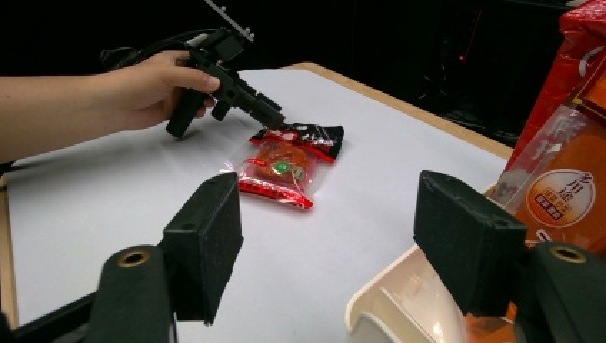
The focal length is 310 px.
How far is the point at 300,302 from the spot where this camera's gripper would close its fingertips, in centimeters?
16.1

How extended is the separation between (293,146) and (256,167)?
0.061 meters

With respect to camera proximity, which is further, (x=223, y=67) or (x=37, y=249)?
(x=223, y=67)

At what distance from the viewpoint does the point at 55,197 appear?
324mm

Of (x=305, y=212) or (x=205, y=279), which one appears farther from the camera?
(x=305, y=212)

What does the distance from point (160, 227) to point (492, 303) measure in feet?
0.947

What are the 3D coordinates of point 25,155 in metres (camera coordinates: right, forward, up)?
(-0.291, 0.324, 0.017)

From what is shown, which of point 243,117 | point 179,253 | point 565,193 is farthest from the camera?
point 243,117

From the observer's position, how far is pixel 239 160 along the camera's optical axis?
0.373 metres

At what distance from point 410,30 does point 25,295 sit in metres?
1.624

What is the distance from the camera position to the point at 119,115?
1.147 feet

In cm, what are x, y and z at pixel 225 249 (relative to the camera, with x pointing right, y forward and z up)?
(-2.0, 8.2, -2.1)

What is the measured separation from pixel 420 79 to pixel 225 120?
141.9 centimetres

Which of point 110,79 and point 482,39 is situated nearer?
point 110,79

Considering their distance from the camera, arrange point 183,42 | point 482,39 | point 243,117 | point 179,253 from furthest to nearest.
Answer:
point 482,39 → point 243,117 → point 183,42 → point 179,253

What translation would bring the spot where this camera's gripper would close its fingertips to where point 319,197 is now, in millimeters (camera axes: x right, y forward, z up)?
(9, 224, -22)

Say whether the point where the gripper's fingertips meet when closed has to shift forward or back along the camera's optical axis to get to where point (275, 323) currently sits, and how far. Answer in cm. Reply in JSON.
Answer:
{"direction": "forward", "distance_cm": 11.5}

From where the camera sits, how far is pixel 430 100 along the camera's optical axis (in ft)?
5.923

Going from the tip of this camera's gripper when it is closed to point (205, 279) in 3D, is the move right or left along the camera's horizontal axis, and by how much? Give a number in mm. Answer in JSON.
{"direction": "left", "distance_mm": 31}

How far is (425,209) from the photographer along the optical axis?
95mm

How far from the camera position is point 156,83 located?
0.342 m

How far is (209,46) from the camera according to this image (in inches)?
14.27

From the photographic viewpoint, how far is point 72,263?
26.3 cm

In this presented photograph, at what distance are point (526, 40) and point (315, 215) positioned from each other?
59.07 inches

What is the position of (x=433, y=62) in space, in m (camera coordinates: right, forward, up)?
(0.712, 1.679, 0.594)

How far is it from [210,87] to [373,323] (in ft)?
0.978

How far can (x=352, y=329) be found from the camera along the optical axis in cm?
16.2
